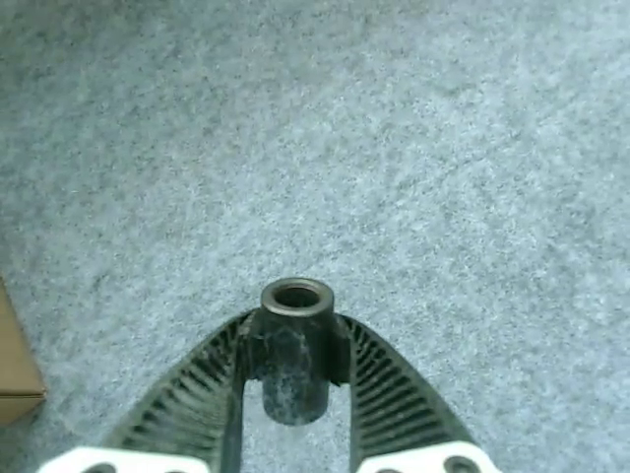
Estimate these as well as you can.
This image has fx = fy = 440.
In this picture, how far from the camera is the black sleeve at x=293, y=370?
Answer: 11.1 cm
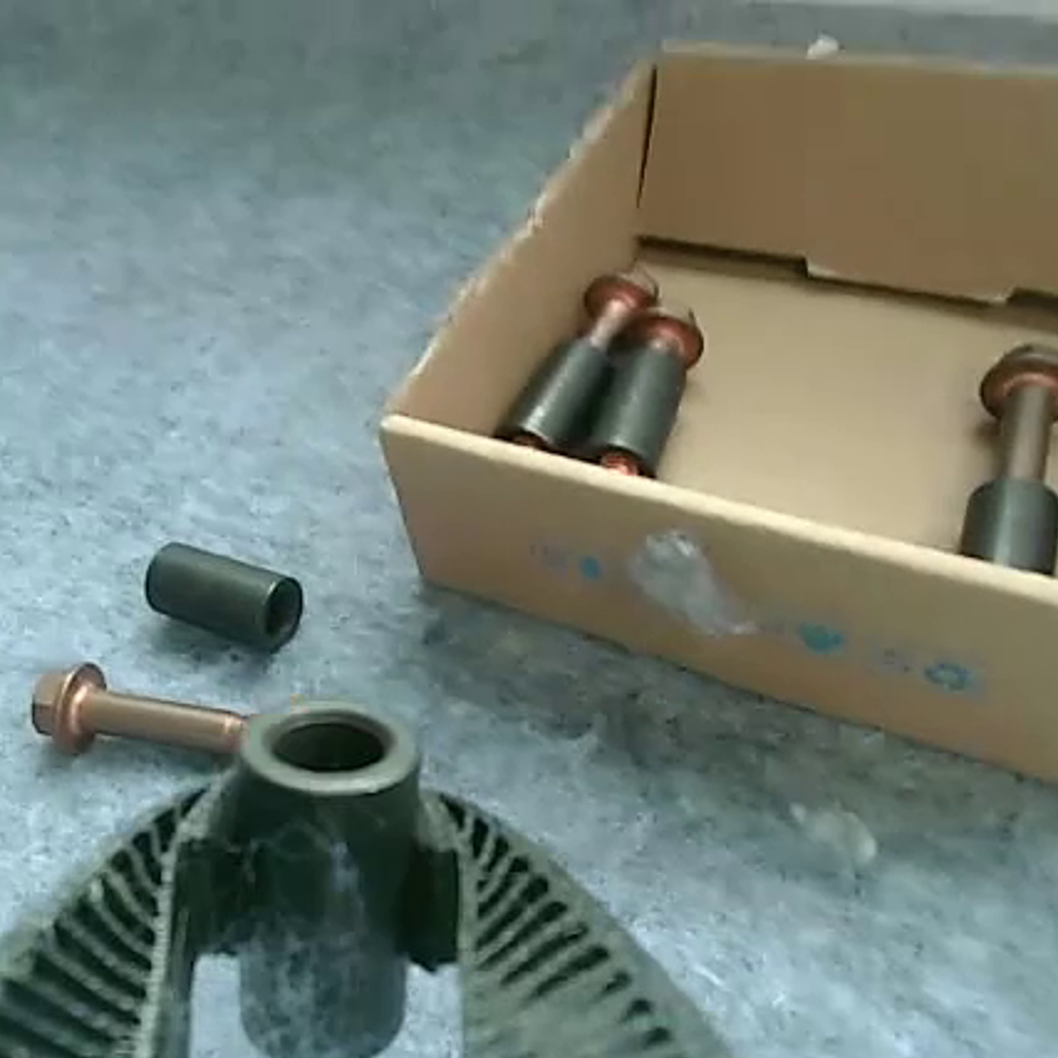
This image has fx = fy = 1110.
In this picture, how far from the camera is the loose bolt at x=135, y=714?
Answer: 24.4 cm
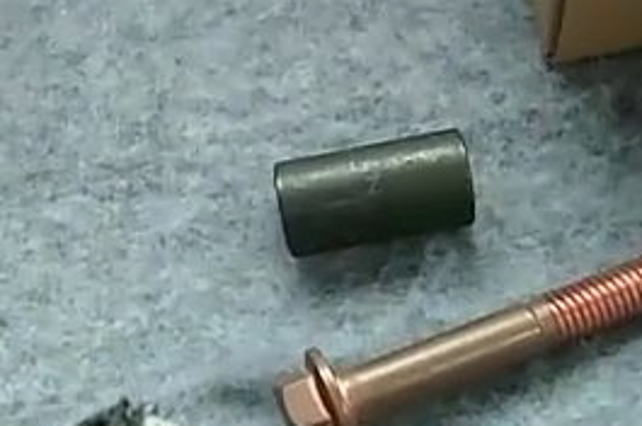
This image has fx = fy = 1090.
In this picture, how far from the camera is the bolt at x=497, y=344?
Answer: 18.4 cm
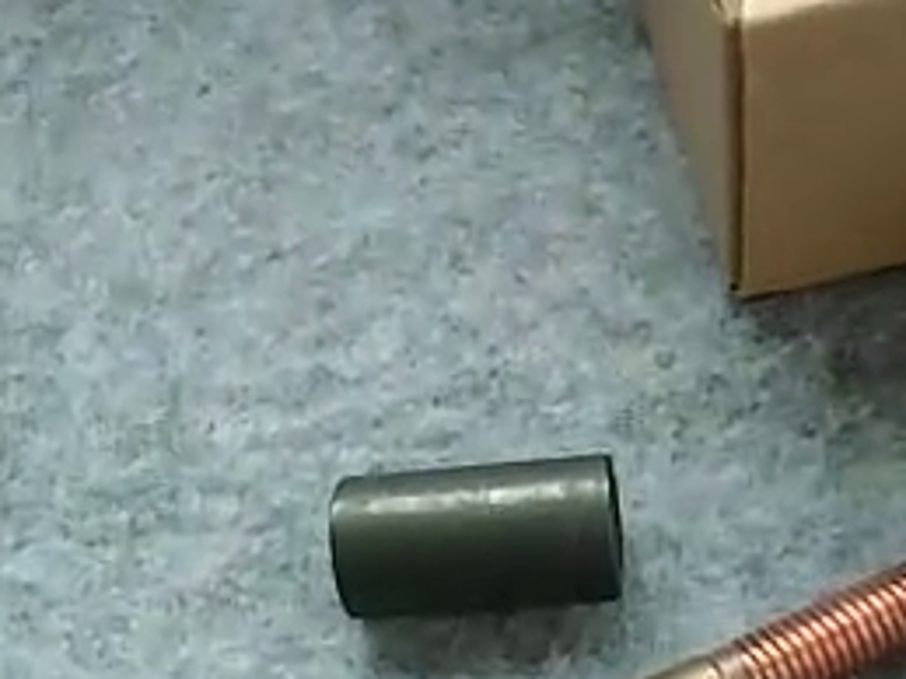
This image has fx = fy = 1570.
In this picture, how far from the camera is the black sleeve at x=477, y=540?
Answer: 18.7 cm
